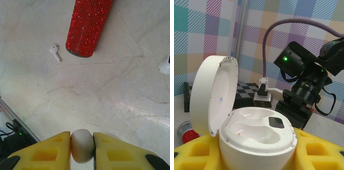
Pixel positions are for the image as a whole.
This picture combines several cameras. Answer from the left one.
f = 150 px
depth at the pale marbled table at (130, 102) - 18.6 centimeters
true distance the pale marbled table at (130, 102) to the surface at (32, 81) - 27.4 centimeters
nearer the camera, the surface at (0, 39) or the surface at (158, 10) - the surface at (158, 10)
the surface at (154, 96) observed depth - 16.3 centimeters
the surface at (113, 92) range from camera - 20.0 centimeters
